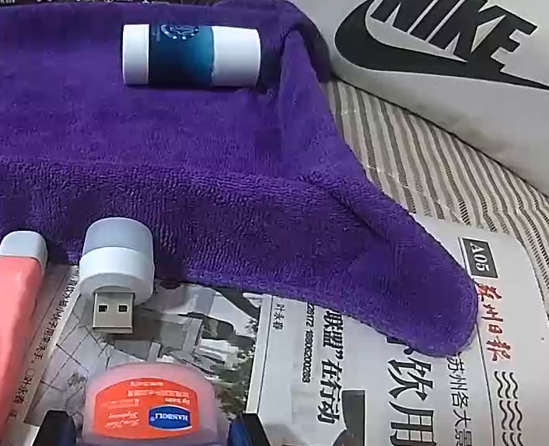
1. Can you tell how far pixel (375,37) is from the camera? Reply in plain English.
Pixel (375,37) has a depth from the camera of 0.282 metres.
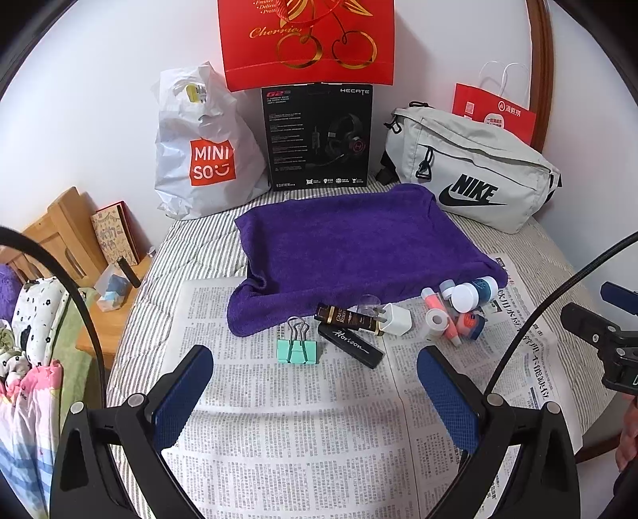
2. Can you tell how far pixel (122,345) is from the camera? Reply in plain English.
Pixel (122,345) has a depth from the camera of 0.266 metres.
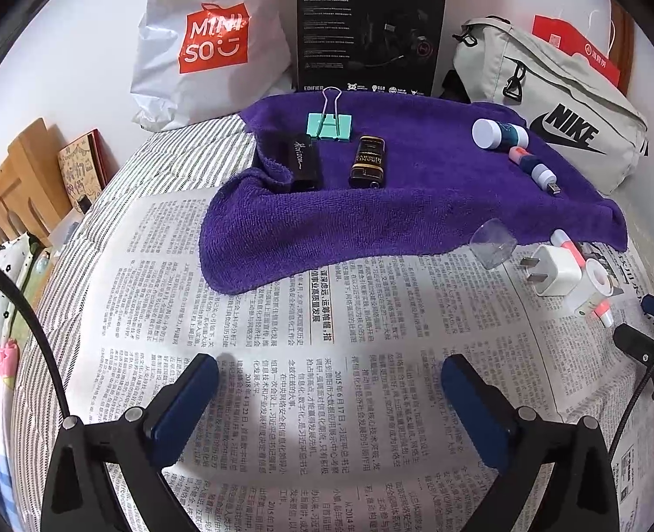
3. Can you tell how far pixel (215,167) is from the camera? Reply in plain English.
Pixel (215,167) has a depth from the camera of 0.220 metres.
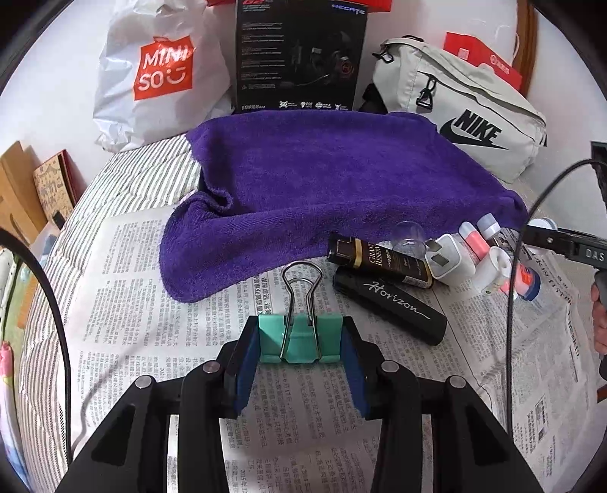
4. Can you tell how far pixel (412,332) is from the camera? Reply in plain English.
Pixel (412,332) has a depth from the camera of 0.127 metres.
